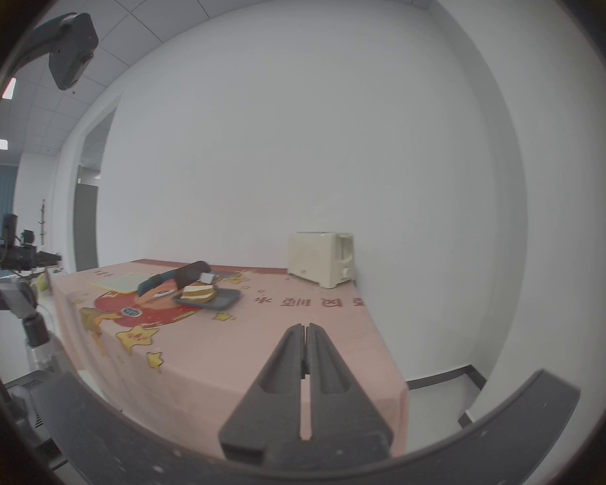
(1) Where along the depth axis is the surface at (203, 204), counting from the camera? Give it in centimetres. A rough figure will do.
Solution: about 65 cm
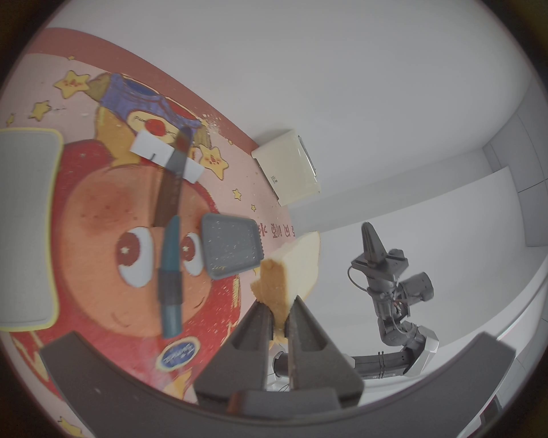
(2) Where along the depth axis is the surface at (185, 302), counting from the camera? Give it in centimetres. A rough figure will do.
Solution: about 16 cm
